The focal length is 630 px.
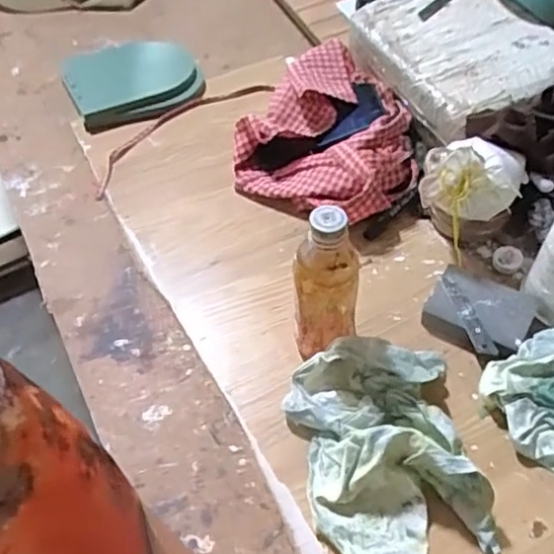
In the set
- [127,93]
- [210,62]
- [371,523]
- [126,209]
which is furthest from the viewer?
[210,62]

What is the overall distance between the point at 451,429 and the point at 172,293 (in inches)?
12.58

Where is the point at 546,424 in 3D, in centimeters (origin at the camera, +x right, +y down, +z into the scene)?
(23.7, 13.0, 54.0)

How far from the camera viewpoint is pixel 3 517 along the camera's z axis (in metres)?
0.171

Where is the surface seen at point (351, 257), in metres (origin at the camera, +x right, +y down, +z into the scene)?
(0.061, -0.016, 0.515)

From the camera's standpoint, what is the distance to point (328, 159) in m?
0.737

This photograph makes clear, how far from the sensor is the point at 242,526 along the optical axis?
518 mm

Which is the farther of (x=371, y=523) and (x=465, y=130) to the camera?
(x=465, y=130)

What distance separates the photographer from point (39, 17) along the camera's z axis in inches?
44.38

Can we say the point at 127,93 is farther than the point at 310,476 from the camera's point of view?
Yes

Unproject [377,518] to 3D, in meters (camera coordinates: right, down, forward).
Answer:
(0.082, 0.197, 0.508)

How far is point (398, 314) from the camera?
2.128ft

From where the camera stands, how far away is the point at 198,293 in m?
0.679

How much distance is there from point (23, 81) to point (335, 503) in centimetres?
78.5

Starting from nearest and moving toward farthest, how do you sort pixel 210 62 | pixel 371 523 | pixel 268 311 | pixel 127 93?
pixel 371 523 < pixel 268 311 < pixel 127 93 < pixel 210 62

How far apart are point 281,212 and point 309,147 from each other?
94mm

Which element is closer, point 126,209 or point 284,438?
point 284,438

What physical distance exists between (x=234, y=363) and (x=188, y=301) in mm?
96

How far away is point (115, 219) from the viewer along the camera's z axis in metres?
0.767

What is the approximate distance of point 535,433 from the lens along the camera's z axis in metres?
0.533

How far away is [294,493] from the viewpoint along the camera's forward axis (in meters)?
0.530

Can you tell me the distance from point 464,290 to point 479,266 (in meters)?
0.073

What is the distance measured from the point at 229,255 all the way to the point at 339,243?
23.5 cm
